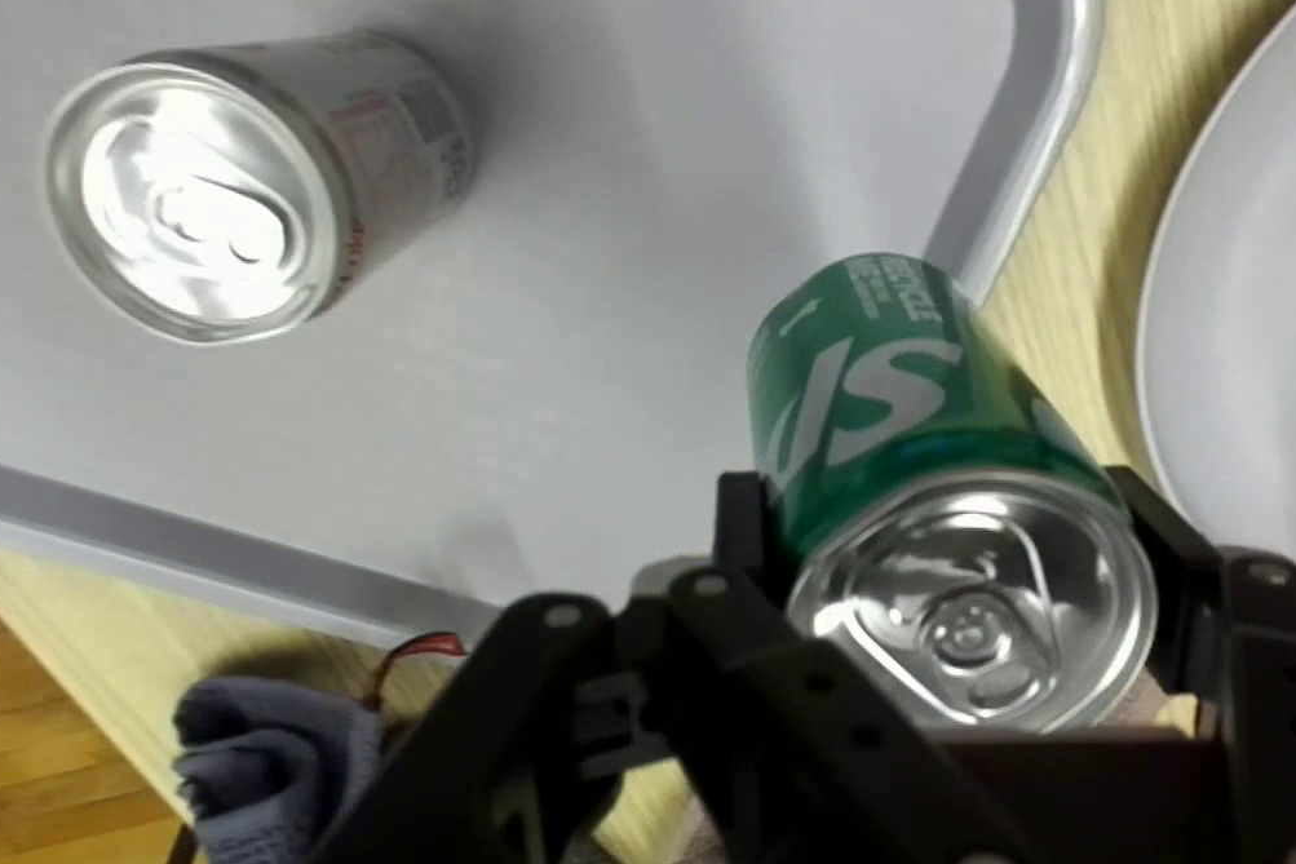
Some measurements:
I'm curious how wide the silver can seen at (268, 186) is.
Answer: I'd put it at 0.057 m.
